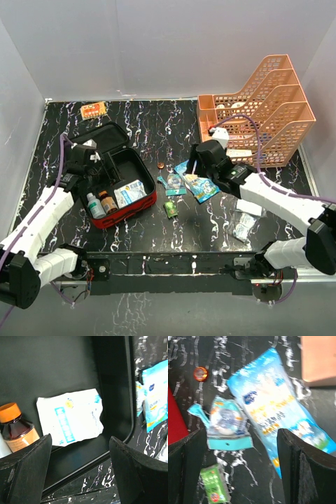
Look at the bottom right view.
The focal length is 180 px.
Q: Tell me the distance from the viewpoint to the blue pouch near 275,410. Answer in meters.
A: Estimated at 0.261m.
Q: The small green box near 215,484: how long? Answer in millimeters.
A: Around 59mm, longest side.
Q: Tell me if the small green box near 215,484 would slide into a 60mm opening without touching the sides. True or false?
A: true
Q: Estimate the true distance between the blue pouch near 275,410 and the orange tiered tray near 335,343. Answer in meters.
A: 0.129m
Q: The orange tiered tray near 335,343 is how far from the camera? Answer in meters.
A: Roughly 0.250m.
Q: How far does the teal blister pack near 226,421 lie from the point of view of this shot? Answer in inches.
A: Around 11.0in.
